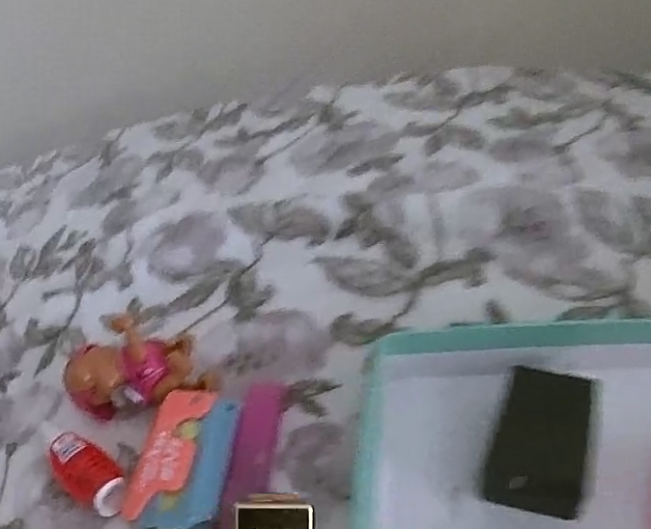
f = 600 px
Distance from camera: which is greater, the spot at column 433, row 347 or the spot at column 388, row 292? spot at column 388, row 292
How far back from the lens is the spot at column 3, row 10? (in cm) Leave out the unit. 50.3
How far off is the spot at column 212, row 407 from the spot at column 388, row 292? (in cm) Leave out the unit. 10.9
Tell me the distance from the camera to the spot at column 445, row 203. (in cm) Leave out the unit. 33.6
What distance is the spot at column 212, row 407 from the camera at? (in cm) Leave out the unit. 26.6
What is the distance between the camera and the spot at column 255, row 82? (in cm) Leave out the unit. 53.8
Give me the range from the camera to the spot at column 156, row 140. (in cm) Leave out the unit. 51.3
